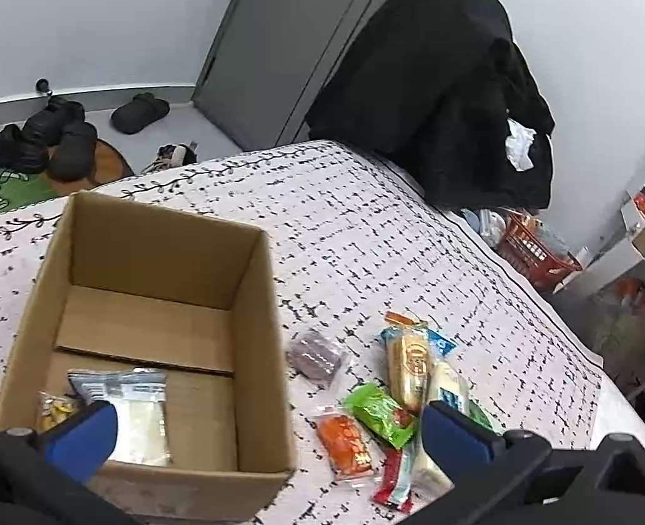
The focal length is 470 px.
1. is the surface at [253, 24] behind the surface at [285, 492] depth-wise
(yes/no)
yes
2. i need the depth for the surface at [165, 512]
Roughly 23.1 cm.
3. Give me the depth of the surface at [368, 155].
The camera is 78.9 cm from the surface at [368, 155].
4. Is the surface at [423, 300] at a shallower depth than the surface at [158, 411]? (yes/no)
no
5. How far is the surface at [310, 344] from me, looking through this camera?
Looks like 40.4 cm.
